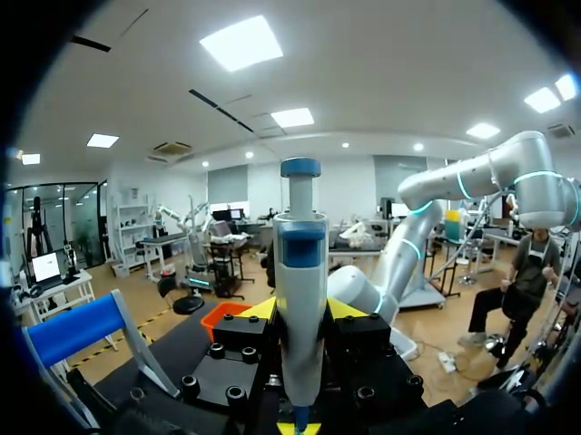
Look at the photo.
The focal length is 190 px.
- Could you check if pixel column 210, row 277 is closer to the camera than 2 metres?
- no
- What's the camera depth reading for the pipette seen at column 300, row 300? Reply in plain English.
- 0.09 metres, roughly.
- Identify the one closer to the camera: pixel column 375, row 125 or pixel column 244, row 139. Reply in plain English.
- Pixel column 375, row 125 is the nearer one.
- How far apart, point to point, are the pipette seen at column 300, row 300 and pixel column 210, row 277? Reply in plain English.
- About 2.67 metres, straight-line.
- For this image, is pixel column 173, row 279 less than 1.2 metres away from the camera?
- no
